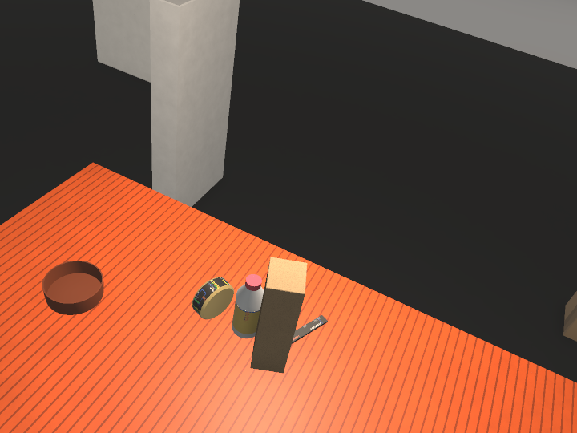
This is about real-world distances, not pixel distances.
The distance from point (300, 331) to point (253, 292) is 16.2cm.
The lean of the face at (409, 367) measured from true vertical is 90°.
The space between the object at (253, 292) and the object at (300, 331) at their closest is 5.5cm.
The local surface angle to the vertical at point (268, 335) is 0°.
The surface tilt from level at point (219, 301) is 90°.
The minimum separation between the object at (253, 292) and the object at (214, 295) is 2.6cm.
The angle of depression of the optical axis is 41°.
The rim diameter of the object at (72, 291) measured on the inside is 10.7cm.
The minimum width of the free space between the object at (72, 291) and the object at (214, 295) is 18.3cm.
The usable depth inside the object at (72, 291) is 3.4cm.
